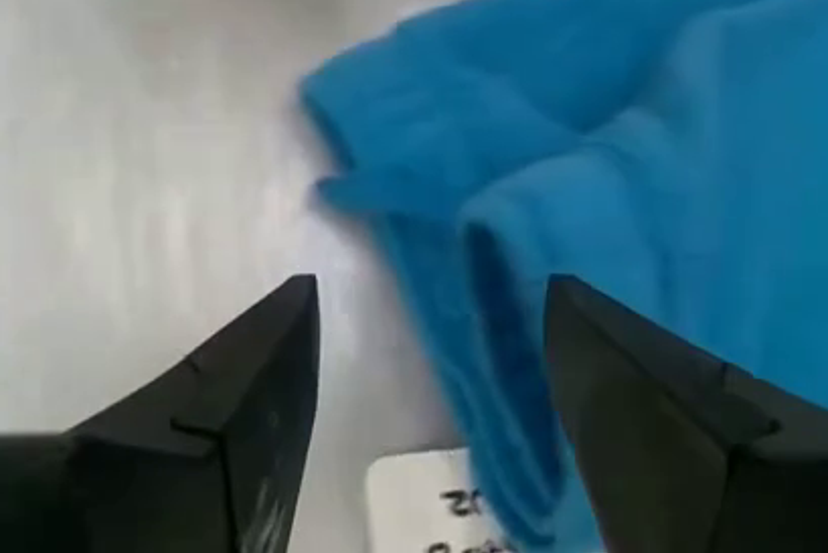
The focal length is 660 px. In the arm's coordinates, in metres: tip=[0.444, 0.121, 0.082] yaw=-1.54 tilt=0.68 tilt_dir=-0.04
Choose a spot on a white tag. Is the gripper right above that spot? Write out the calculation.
White tag: at (430, 515)
Going straight down, the gripper lands at: (392, 344)
Error right in the picture ≈ 0.009 m
Error up in the picture ≈ -0.041 m
Picture right, in the arm's axes = (cos(yaw), sin(yaw)) = (cos(-1.54), sin(-1.54)) = (0.031, -1.000)
Picture up, in the arm's axes = (-sin(yaw), cos(yaw)) = (1.000, 0.031)
Move = error right × picture right + error up × picture up = 0.009 × (0.031, -1.000) + (-0.041) × (1.000, 0.031) = (-0.041, -0.010) m
New position = tip + move = (0.444, 0.121) + (-0.041, -0.010) = (0.403, 0.111) m
Length of the move = √((-0.041)² + (-0.010)²) = 0.042 m
Lined up (within 0.02 m)? 0.042 ≥ 0.02, so no
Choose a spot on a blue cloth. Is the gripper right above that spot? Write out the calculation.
Blue cloth: at (695, 124)
Going straight down, the gripper lands at: (392, 344)
Error right in the picture ≈ 0.081 m
Error up in the picture ≈ 0.057 m
Picture right, in the arm's axes = (cos(yaw), sin(yaw)) = (cos(-1.54), sin(-1.54)) = (0.031, -1.000)
Picture up, in the arm's axes = (-sin(yaw), cos(yaw)) = (1.000, 0.031)
Move = error right × picture right + error up × picture up = 0.081 × (0.031, -1.000) + 0.057 × (1.000, 0.031) = (0.060, -0.079) m
New position = tip + move = (0.444, 0.121) + (0.060, -0.079) = (0.504, 0.042) m
Length of the move = √(0.060² + (-0.079)²) = 0.099 m
Lined up (within 0.02 m)? 0.099 ≥ 0.02, so no
